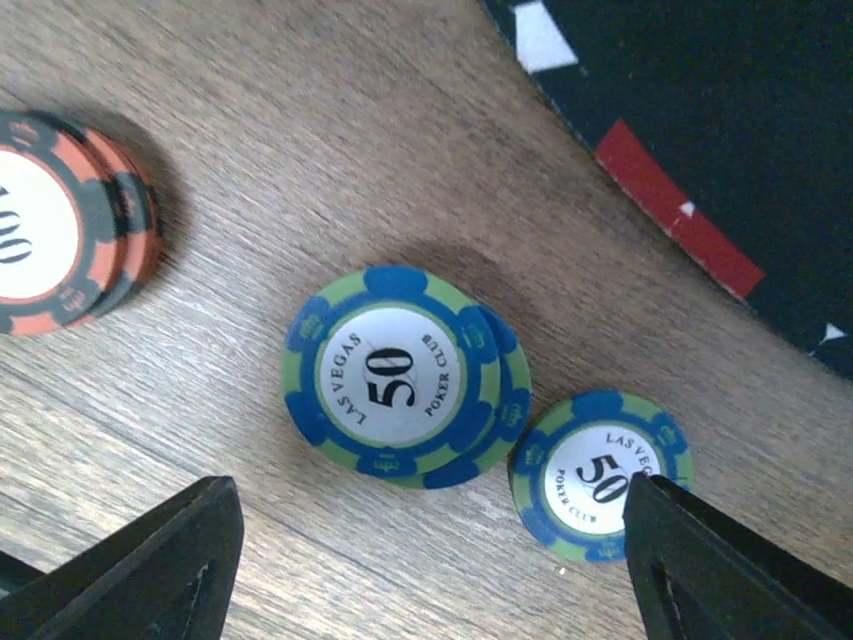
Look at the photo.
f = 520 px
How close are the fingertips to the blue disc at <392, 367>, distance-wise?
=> 1.1 in.
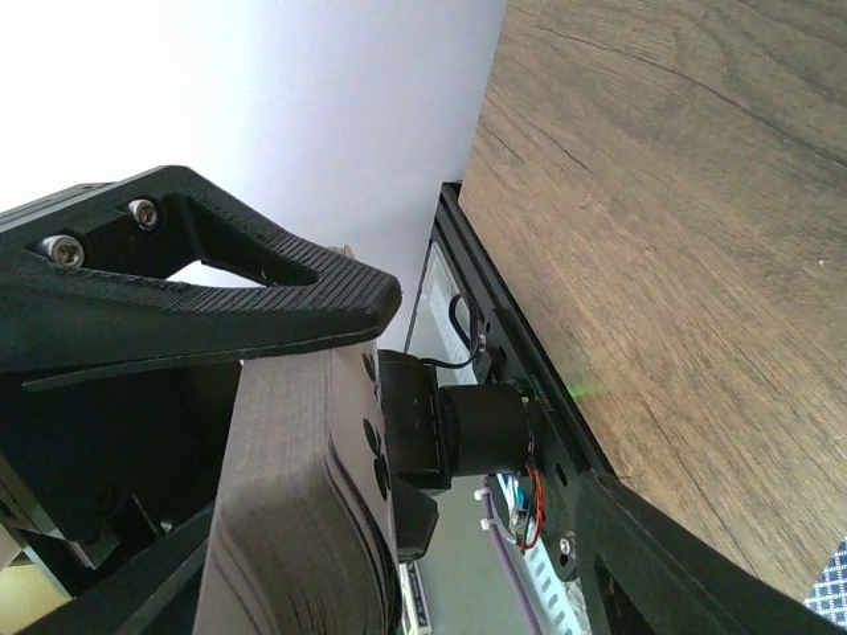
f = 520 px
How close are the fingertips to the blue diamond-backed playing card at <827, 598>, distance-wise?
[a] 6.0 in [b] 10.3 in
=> a
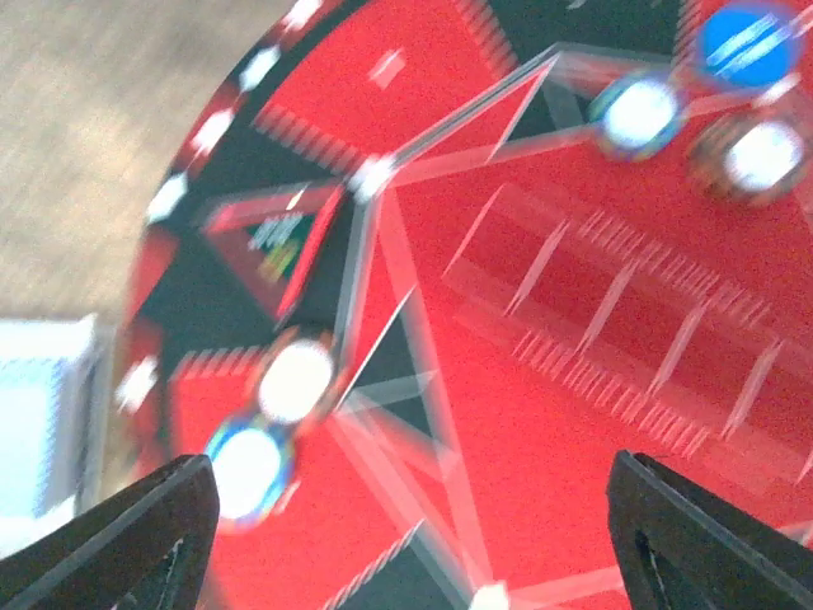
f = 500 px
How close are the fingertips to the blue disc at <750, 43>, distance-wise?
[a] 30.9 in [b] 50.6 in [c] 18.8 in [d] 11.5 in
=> d
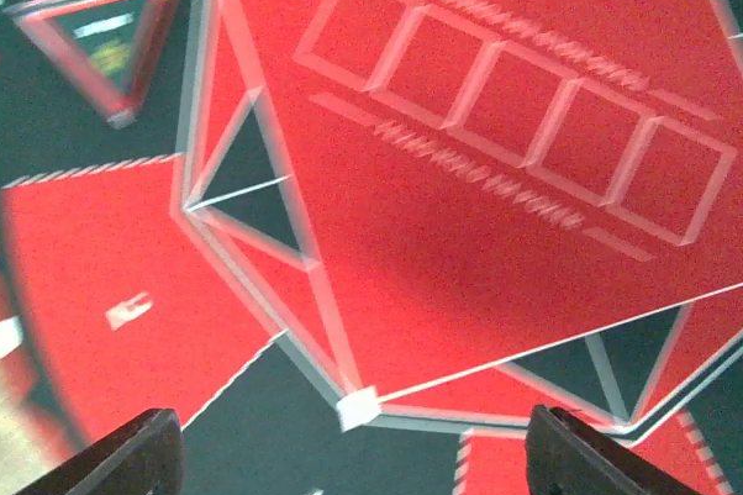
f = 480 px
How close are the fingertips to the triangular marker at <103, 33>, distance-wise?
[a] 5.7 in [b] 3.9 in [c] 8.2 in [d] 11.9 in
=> c
